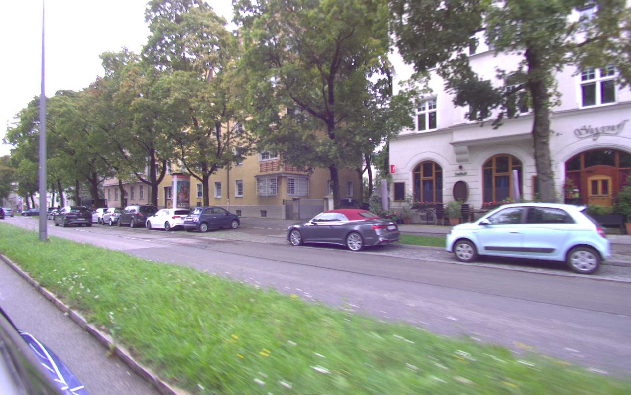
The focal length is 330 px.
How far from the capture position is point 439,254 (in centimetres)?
1029

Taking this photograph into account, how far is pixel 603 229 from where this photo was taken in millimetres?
7166

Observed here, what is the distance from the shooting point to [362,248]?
1083 centimetres

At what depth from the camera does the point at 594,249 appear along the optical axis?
716 centimetres

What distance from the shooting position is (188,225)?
19212 millimetres

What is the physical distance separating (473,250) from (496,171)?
10.5 m

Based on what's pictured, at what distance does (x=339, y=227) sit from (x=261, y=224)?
13.7 metres

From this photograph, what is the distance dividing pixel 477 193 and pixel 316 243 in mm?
10529

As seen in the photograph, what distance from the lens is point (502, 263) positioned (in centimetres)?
853

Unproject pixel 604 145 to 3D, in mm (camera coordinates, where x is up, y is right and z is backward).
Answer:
(2140, 12822, -14287)

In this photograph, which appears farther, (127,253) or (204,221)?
(204,221)

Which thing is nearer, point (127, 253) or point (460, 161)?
point (127, 253)

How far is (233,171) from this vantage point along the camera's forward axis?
106 ft

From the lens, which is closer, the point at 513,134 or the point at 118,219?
the point at 513,134

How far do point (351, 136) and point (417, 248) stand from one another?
4.99 m

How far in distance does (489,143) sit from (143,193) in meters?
44.5

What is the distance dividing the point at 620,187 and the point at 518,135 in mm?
4462

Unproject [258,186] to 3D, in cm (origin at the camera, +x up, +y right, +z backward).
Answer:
(84, -473, -2982)

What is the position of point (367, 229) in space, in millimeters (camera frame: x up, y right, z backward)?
(-1071, 1883, -10762)

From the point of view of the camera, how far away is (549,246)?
762 centimetres

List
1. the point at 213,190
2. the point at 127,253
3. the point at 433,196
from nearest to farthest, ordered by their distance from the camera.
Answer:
the point at 127,253 → the point at 433,196 → the point at 213,190

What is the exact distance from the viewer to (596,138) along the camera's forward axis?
14.5 meters

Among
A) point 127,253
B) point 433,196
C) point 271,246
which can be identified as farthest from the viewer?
point 433,196
